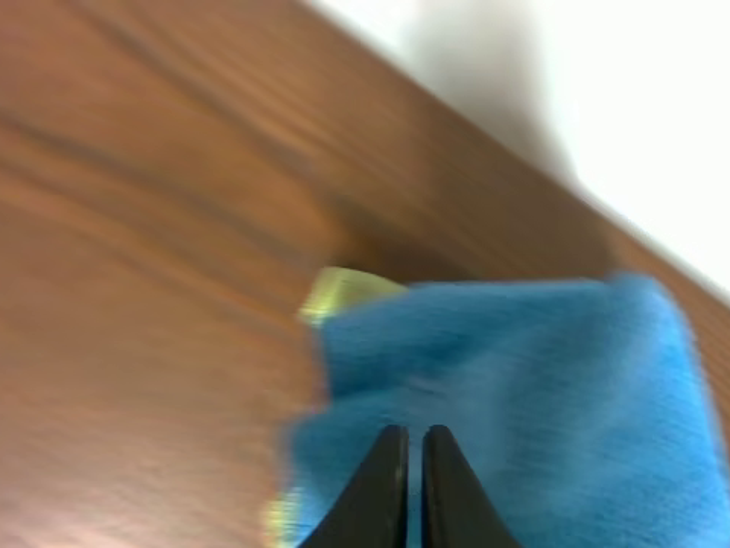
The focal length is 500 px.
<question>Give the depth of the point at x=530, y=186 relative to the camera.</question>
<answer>27.6 cm</answer>
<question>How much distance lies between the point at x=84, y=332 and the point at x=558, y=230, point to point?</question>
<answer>24.1 cm</answer>
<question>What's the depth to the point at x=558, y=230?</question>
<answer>27.4 cm</answer>
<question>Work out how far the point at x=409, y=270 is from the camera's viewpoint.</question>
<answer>25.3 cm</answer>
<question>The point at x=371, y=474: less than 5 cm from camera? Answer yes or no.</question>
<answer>no</answer>
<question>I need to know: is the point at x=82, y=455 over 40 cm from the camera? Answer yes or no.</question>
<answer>no</answer>
